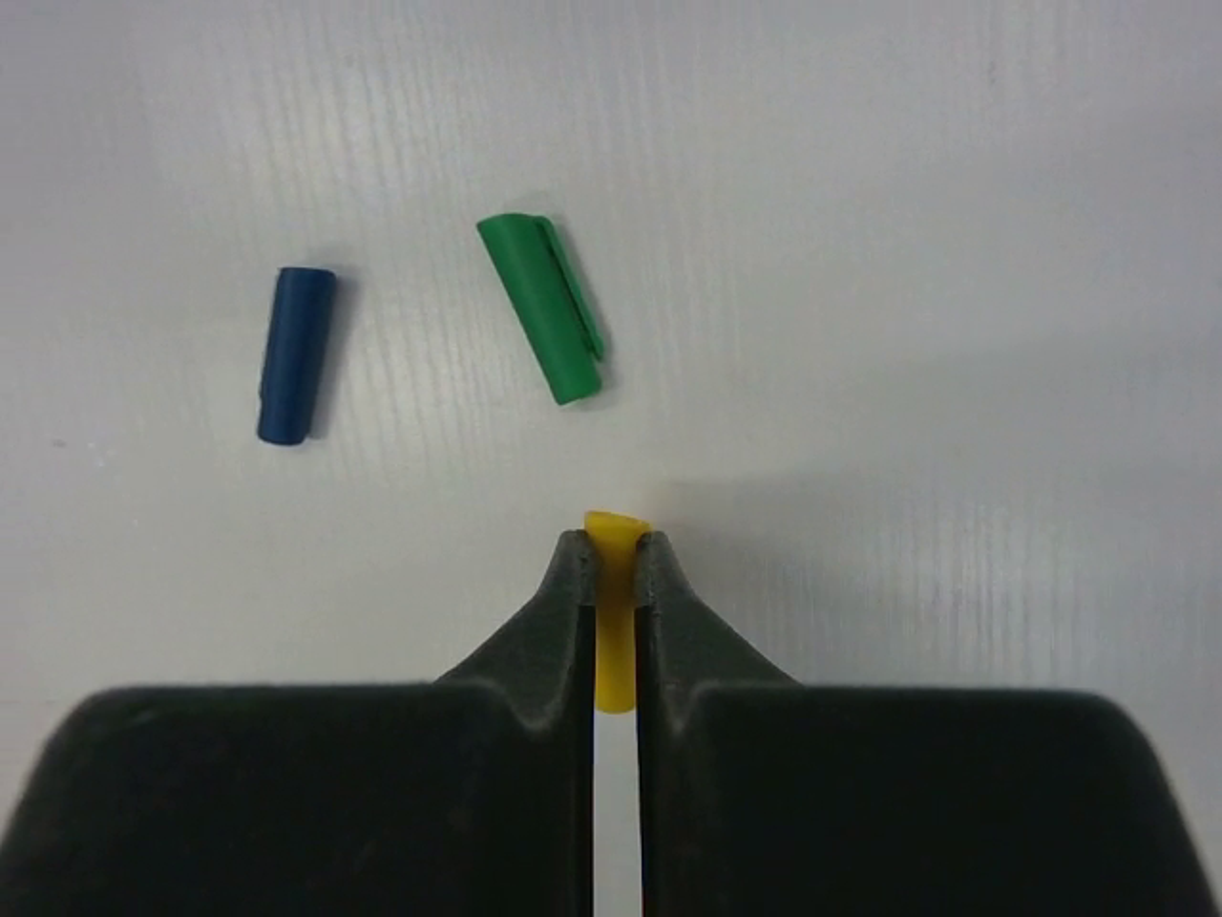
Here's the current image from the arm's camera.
Sliding a ruler held flat across the picture from its top edge downward, which of the yellow cap at 613,533 or the green cap at 524,247 does the ruler reach first?
(A) the yellow cap
(B) the green cap
(B) the green cap
A box must be placed so both the blue cap at 302,300 and the yellow cap at 613,533 are to its left in the image. Which one should it sit just beside, the yellow cap at 613,533 or the blue cap at 302,300?
(A) the yellow cap
(B) the blue cap
(A) the yellow cap
Suppose the yellow cap at 613,533 leans over sideways onto the blue cap at 302,300. Which side of the yellow cap at 613,533 should be propped, right or left, camera's view?
(A) right
(B) left
(B) left
In top-left-origin pixel coordinates, is the y of the blue cap at 302,300 minus the y of the yellow cap at 613,533 positive or negative?
(A) positive
(B) negative
(B) negative
